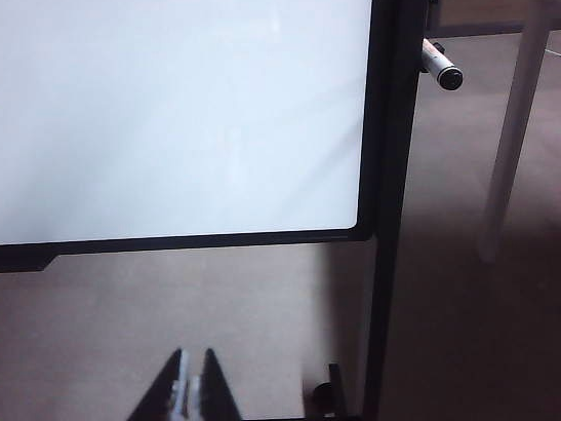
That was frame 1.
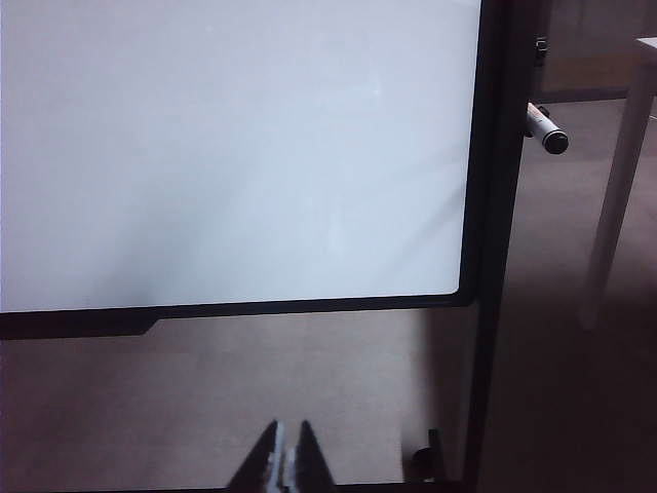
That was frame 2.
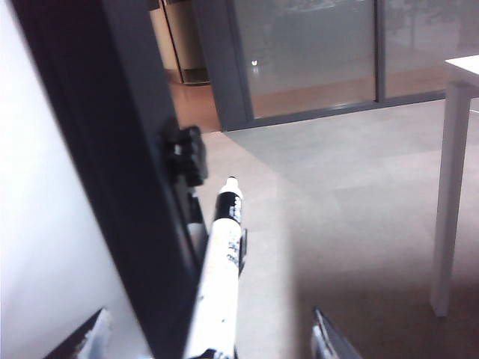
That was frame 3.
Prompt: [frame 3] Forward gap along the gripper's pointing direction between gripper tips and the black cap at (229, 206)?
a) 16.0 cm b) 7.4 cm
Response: b

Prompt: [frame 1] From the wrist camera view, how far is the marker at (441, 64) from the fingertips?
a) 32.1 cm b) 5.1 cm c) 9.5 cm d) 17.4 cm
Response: a

